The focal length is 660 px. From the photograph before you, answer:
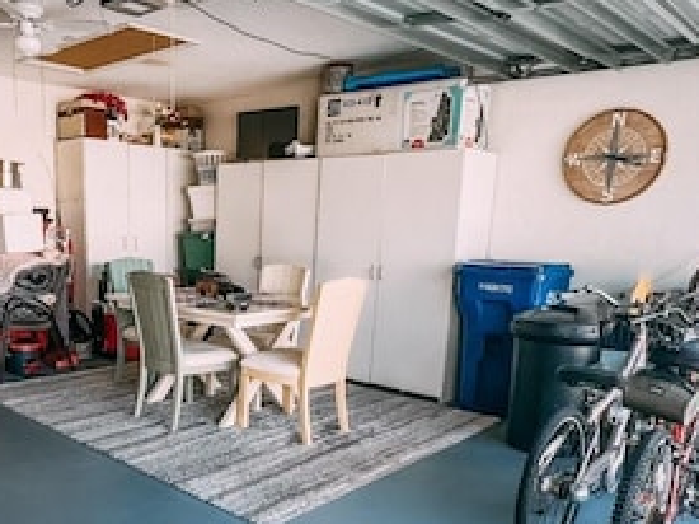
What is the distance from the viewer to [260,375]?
371 cm

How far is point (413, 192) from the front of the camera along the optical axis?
4888mm

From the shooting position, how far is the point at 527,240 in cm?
503

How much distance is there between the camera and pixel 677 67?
4.60 m

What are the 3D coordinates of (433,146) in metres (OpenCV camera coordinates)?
(0.49, -0.74, 4.87)

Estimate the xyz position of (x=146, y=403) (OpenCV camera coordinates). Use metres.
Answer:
(-1.38, 0.95, 4.15)

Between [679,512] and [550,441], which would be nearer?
[550,441]

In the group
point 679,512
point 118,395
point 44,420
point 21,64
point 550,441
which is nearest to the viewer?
point 550,441

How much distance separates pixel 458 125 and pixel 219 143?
2961 millimetres

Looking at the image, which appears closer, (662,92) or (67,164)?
(662,92)

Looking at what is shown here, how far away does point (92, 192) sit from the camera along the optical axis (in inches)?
230

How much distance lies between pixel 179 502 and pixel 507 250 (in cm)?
317

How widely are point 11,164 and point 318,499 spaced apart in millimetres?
4430

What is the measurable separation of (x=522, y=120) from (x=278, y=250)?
1976 mm

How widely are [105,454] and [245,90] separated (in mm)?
4052

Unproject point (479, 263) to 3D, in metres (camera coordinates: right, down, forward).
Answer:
(0.78, 0.05, 4.65)

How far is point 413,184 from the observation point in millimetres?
4884

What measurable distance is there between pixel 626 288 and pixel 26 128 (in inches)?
202

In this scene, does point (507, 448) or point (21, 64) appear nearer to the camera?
point (507, 448)

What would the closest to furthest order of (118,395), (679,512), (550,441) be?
1. (550,441)
2. (679,512)
3. (118,395)

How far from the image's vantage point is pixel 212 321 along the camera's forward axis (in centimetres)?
377

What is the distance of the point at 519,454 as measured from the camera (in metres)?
3.85

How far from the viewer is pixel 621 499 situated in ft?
7.27
